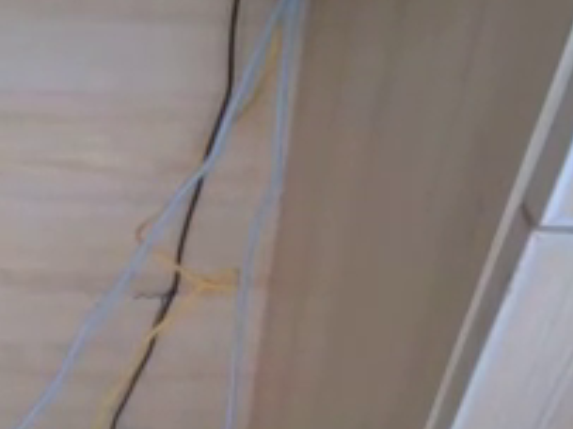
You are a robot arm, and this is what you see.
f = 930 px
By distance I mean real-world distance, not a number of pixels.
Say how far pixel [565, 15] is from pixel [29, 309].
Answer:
Around 77.0 centimeters
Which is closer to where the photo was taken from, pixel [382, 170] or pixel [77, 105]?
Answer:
Pixel [382, 170]
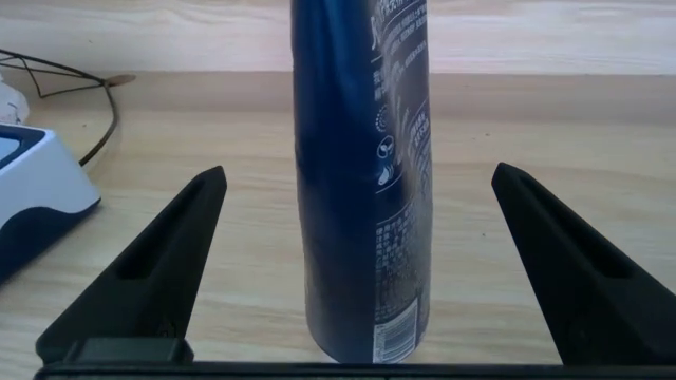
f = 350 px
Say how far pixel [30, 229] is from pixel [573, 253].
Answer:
Around 30.5 centimeters
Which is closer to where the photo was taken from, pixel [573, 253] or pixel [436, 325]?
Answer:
Pixel [573, 253]
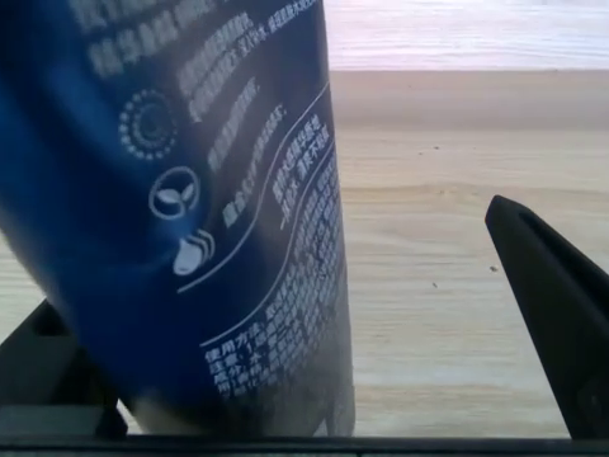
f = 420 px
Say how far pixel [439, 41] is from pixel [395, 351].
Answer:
Around 33.5 centimeters
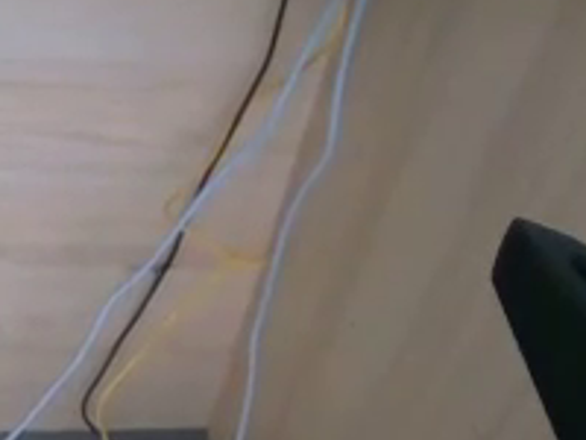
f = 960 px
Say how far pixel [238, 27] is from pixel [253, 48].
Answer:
Around 2.4 centimeters
